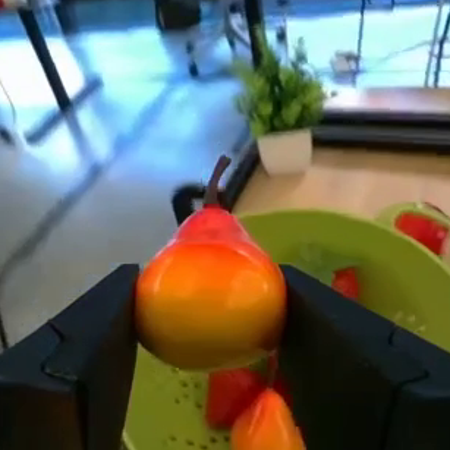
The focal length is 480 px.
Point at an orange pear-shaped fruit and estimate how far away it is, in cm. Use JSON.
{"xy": [211, 283], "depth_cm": 8.5}
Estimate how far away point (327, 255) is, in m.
0.246
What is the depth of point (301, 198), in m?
0.597
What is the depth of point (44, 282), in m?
1.856
